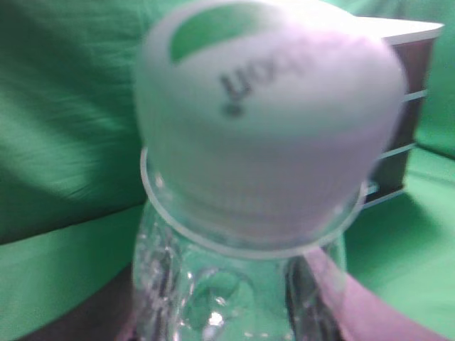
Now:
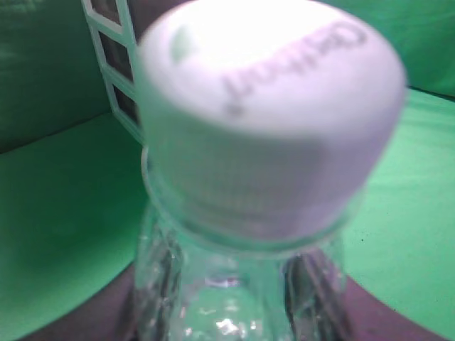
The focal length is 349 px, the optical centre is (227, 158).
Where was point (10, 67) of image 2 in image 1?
[125, 138]
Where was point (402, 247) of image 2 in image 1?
out of view
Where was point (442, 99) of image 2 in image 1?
out of view
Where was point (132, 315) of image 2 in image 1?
on the gripper
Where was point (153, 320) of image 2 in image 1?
on the gripper
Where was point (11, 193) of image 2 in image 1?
[107, 260]
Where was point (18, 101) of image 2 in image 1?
[126, 169]
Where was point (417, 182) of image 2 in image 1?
out of view
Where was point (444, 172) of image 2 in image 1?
out of view
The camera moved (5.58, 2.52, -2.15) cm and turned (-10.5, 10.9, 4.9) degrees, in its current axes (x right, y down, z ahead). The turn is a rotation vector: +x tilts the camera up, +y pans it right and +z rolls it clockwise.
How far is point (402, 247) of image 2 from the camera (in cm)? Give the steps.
Match in image 1: out of view, so can't triangulate
Estimated depth ≈ 43.0 cm
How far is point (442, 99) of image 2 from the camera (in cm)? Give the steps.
Match in image 1: out of view, so can't triangulate
Estimated depth ≈ 70.9 cm
